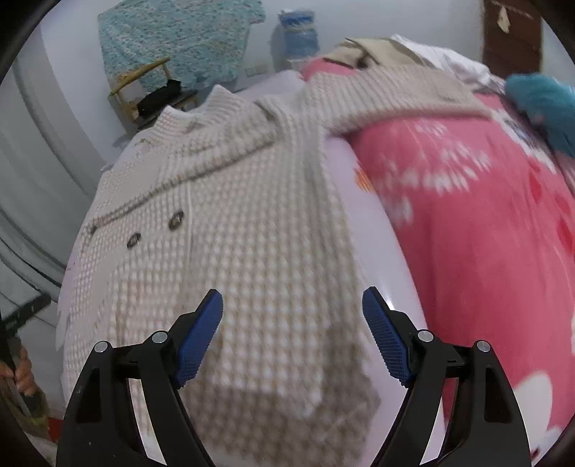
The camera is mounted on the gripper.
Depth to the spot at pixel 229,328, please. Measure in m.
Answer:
about 0.138 metres
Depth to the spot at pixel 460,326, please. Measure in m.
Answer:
about 0.114 metres
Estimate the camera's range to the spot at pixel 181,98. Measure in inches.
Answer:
about 35.8 inches
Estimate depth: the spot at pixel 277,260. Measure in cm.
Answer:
about 16.6 centimetres
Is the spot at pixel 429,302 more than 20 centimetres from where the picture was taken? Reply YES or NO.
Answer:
NO
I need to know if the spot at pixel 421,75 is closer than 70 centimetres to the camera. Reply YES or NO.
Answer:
YES
